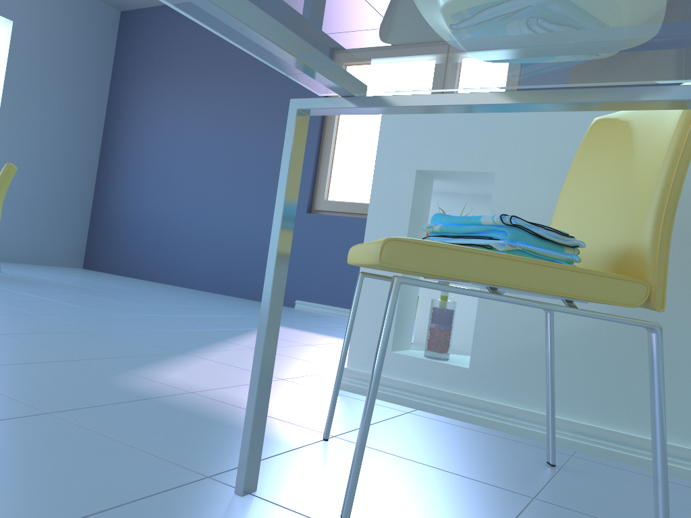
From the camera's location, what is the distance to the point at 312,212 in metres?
4.51

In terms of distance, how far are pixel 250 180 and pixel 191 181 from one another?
0.64 m

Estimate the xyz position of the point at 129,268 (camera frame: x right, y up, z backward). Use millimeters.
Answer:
(-1936, -82, -5372)

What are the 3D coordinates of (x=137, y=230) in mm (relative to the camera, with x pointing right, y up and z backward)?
(-1860, 257, -5365)

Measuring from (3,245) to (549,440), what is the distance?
5.09 meters

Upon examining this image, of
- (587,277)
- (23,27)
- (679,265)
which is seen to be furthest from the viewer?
(23,27)

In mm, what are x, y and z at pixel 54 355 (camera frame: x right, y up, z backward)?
(-767, -253, -1577)

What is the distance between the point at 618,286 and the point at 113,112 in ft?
18.6

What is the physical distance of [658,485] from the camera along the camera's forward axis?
0.83 metres

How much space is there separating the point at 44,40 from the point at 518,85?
18.0 ft

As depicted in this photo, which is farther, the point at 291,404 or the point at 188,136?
the point at 188,136

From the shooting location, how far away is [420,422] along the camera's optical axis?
4.57 feet

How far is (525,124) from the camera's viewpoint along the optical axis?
1465 mm

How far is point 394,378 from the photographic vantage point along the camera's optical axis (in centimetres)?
158

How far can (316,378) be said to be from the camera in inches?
69.4

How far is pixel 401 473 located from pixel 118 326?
62.3 inches

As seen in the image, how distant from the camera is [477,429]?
1.40m

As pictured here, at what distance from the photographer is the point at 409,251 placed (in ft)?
2.57

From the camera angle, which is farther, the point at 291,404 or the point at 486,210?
the point at 486,210

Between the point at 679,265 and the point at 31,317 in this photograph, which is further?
the point at 31,317

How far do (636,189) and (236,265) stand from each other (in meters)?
4.04

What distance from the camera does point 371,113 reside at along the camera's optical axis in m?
0.80

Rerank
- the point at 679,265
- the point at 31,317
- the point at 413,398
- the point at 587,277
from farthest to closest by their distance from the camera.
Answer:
the point at 31,317
the point at 413,398
the point at 679,265
the point at 587,277
